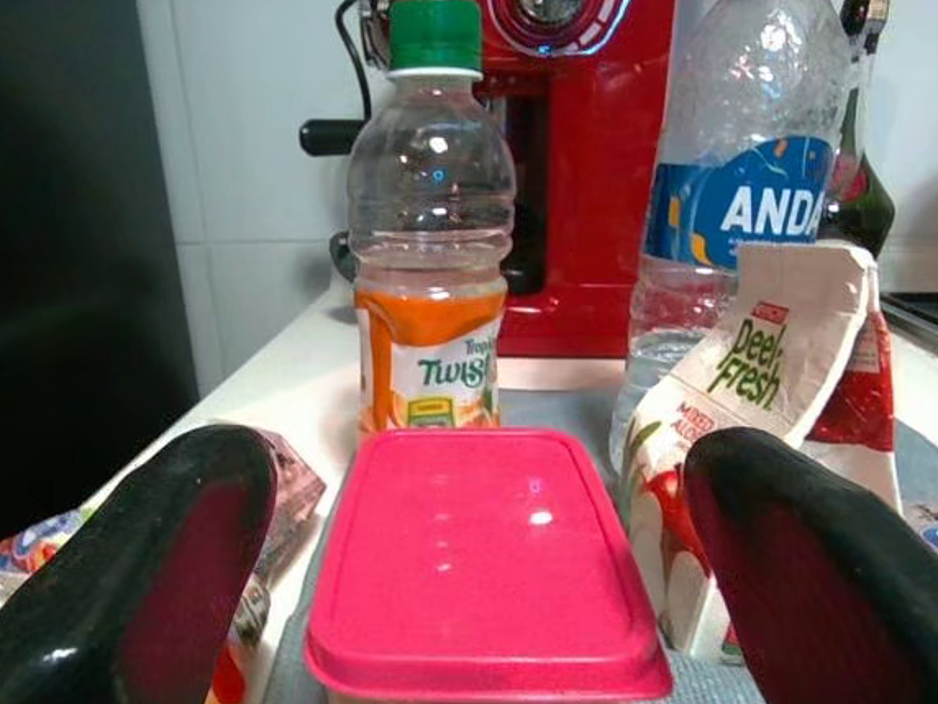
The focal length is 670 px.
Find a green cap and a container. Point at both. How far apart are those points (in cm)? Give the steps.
Green cap: at (435, 28), depth ~ 20.0 cm
Container: at (482, 644), depth ~ 11.9 cm
Difference in the image plane ~ 15.3 cm
Depth difference = 20.0 - 11.9 = 8.1 cm
Distance = sqrt(difference in the image plane**2 + depth difference**2) = sqrt(15.3**2 + 8.1**2) = 17.3 cm
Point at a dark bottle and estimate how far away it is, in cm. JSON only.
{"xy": [858, 212], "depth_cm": 51.0}
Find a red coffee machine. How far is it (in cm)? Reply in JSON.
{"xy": [574, 82], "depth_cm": 40.0}
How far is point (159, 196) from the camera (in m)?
0.61
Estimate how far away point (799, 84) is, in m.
0.23
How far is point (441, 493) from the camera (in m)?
0.16
